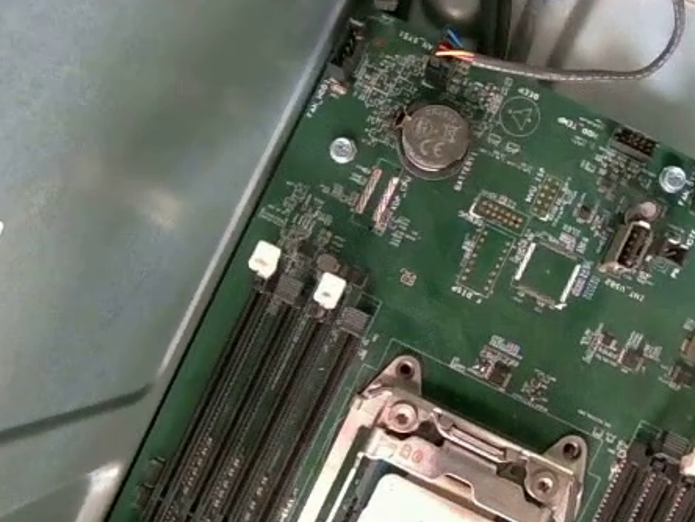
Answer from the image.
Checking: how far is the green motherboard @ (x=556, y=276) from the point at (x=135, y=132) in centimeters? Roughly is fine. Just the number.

12

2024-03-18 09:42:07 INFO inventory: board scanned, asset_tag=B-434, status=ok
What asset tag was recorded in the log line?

The recorded asset tag was B-434.

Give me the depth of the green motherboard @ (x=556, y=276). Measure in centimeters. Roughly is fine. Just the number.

18

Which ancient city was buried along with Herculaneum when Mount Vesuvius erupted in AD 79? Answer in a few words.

Pompeii, in Italy

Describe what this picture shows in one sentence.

A green circuit board with a processor socket, black memory slots and a round coin battery sits inside a grey metal case.

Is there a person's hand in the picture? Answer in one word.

No

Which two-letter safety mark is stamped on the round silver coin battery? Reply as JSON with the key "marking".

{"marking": "CE"}

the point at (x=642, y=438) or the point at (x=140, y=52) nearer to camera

point at (x=140, y=52)

